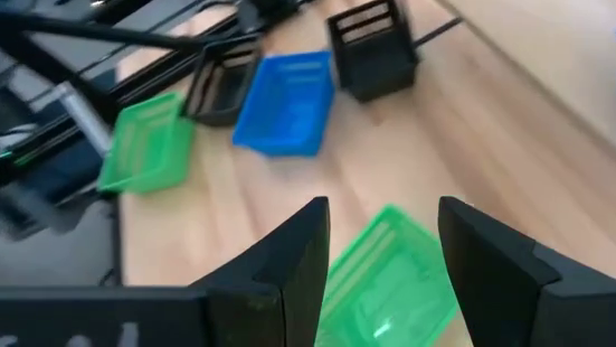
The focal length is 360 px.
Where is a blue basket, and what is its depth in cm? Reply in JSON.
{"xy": [286, 106], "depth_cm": 56.7}
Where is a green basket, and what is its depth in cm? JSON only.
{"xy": [145, 133], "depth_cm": 62.2}
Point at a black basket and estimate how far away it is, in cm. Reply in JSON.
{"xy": [229, 59], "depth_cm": 66.0}
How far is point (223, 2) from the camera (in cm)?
78.8
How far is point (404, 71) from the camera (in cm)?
47.7
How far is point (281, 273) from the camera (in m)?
0.062
